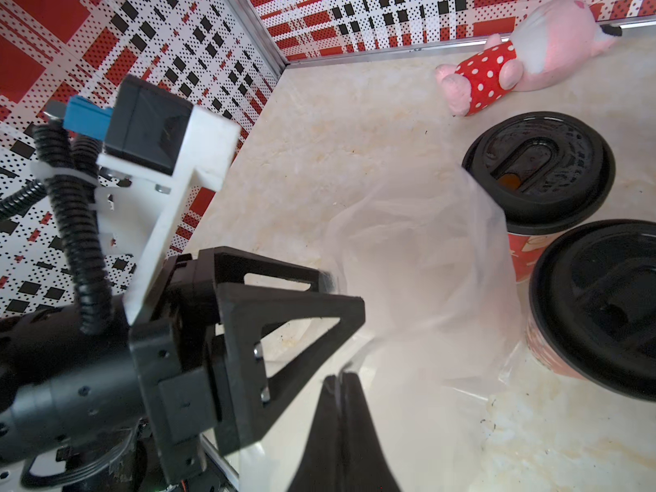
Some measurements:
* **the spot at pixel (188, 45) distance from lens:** 58.8 centimetres.
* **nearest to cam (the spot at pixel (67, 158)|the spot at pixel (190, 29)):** The spot at pixel (67, 158).
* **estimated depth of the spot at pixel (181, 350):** 11.6 centimetres.
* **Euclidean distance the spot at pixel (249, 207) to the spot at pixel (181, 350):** 48.2 centimetres.
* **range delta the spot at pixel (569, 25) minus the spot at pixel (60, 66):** -14.0 centimetres.
